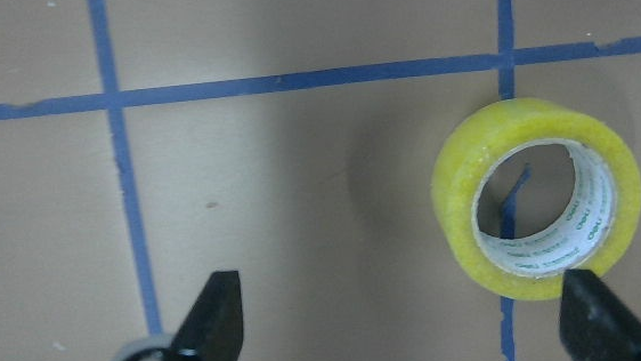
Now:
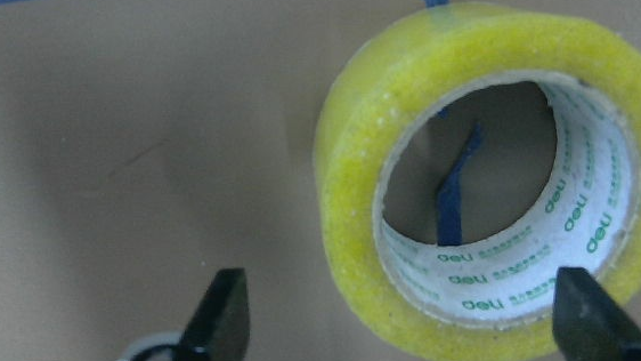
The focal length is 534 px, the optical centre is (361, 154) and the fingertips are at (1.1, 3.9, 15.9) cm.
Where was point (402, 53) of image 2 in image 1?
[492, 126]
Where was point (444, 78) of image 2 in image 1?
[513, 140]
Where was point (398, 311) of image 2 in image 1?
[481, 262]
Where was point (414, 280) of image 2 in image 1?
[489, 249]
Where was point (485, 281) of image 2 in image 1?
[528, 256]
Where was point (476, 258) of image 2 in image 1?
[523, 245]
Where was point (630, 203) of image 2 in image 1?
[610, 211]
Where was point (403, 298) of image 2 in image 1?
[484, 255]
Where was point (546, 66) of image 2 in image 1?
[565, 137]
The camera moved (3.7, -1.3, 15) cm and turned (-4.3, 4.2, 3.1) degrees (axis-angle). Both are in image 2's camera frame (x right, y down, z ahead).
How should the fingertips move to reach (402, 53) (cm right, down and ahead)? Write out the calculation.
In image 1: (492, 126)
Lens distortion: small
Without the rotation = (492, 126) rotated by (4.3, -4.2, -3.1) degrees = (449, 80)
Parallax in x = 449 - 402 = 47 px
Pixels from centre = 449 - 361 = 88 px
Depth = (focal length * move right - pixels from centre * move ahead) / parallax = (534 * 3.7 - 88 * 15) / 47 = (1975.8 - 1320) / 47 = 655.8 / 47 = 14.0 cm
Right of the camera = (x - centre x) * depth / focal length = (402 - 361) * 14.0 / 534 = 1.1 cm
Down from the camera = (y - centre y) * depth / focal length = (53 - 154) * 14.0 / 534 = -2.6 cm
Offset = (right, down, depth) - fingertips = (1.1, -2.6, 14.0) - (1.1, 3.9, 15.9) = (0.0, -6.5, -1.9) cm
Would closing now pinch that exact spot? no
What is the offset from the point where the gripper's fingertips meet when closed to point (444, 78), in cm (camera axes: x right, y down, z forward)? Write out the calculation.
In image 1: (513, 140)
Lens distortion: small
Without the rotation = (513, 140) rotated by (4.3, -4.2, -3.1) degrees = (470, 93)
Parallax in x = 470 - 444 = 26 px
Pixels from centre = 470 - 361 = 109 px
Depth = (focal length * move right - pixels from centre * move ahead) / parallax = (534 * 3.7 - 109 * 15) / 26 = (1975.8 - 1635) / 26 = 340.8 / 26 = 13.1 cm
Right of the camera = (x - centre x) * depth / focal length = (444 - 361) * 13.1 / 534 = 2.0 cm
Down from the camera = (y - centre y) * depth / focal length = (78 - 154) * 13.1 / 534 = -1.9 cm
Offset = (right, down, depth) - fingertips = (2.0, -1.9, 13.1) - (1.1, 3.9, 15.9) = (0.9, -5.8, -2.8) cm
Would closing now pinch that exact spot? no
